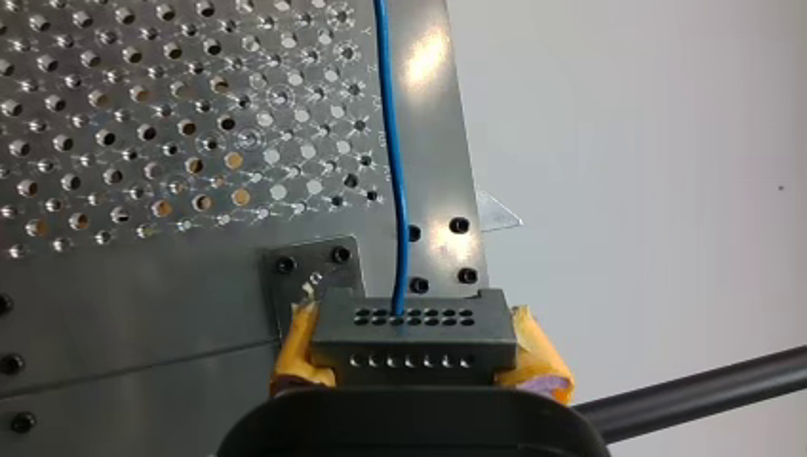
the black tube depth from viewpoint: 40.7 cm
